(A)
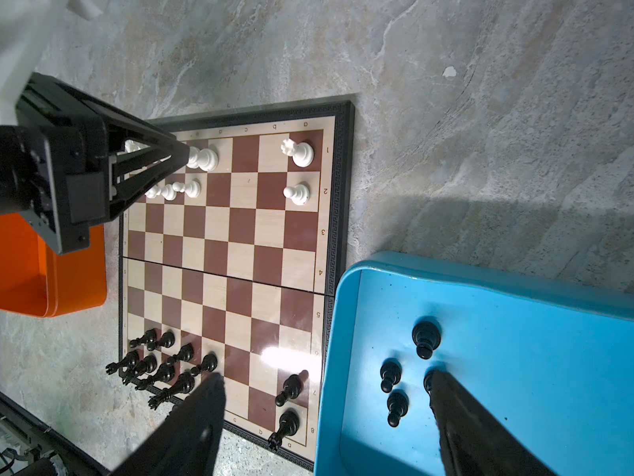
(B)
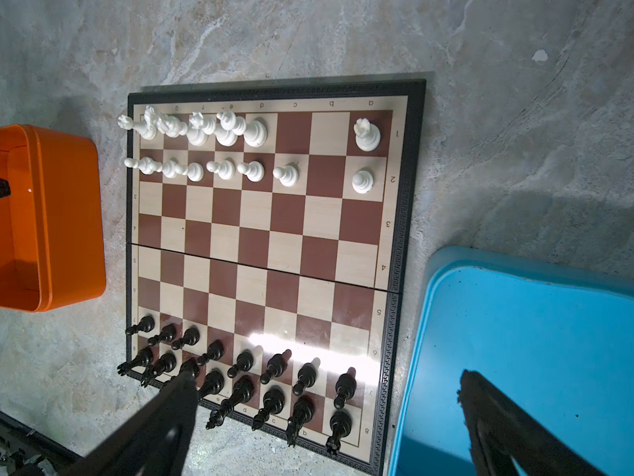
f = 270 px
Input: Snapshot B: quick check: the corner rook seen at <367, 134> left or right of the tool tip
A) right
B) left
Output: A
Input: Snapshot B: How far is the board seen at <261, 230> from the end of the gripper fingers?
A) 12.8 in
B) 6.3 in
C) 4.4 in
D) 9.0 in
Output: B
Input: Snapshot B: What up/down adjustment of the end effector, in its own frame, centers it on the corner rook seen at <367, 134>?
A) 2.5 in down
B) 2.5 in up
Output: B
